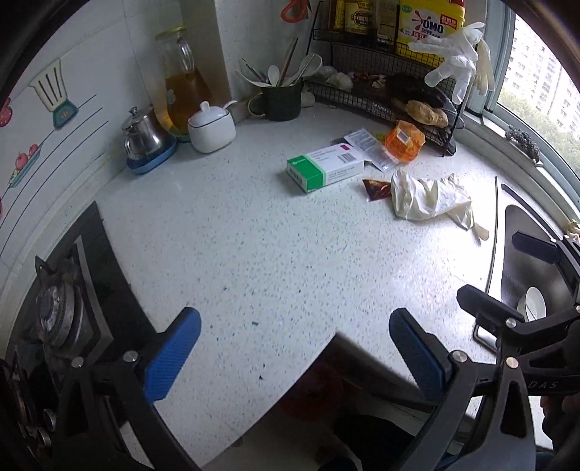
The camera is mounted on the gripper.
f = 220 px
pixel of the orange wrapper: [404, 141]
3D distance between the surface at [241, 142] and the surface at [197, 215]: 0.188 meters
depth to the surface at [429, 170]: 0.340 meters
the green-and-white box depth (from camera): 0.298 meters
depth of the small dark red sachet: 0.301 meters
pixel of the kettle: [143, 136]
